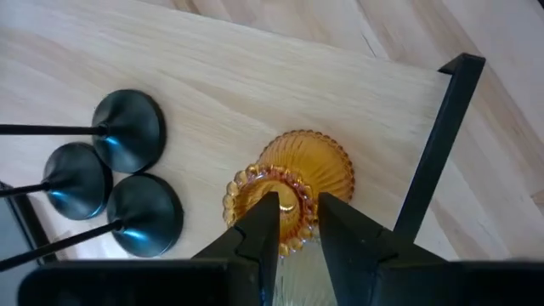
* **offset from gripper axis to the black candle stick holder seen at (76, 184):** 0.17m left, 0.04m down.
